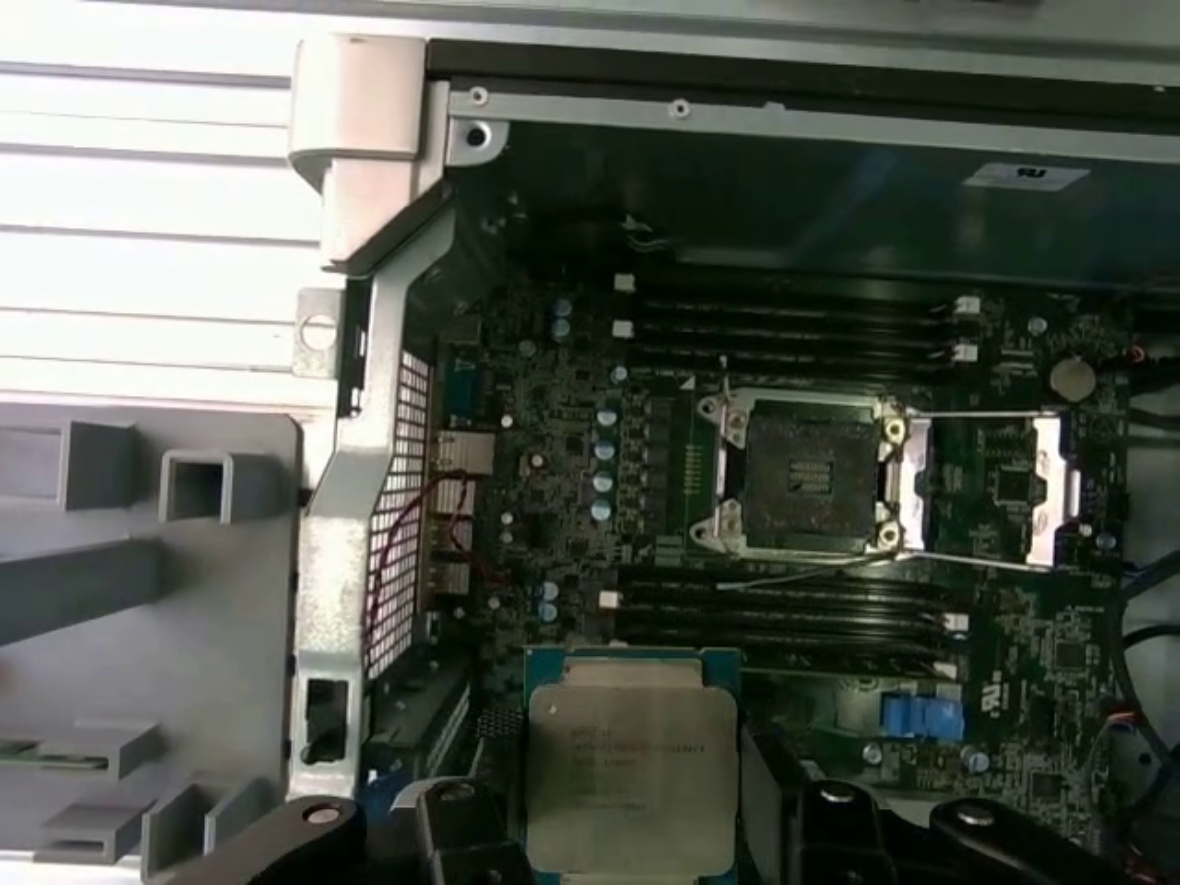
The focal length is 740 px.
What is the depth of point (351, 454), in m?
0.190
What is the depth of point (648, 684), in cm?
15.0
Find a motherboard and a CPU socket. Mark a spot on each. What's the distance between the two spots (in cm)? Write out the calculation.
Motherboard: pixel (854, 483), depth ~ 32.3 cm
CPU socket: pixel (817, 469), depth ~ 32.4 cm
Difference across the image ~ 1.7 cm
Depth difference = 32.4 - 32.3 = 0.1 cm
Straight-line distance = sqrt(difference across the image**2 + depth difference**2) = sqrt(1.7**2 + 0.1**2) = 1.7 cm
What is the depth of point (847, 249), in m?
0.292
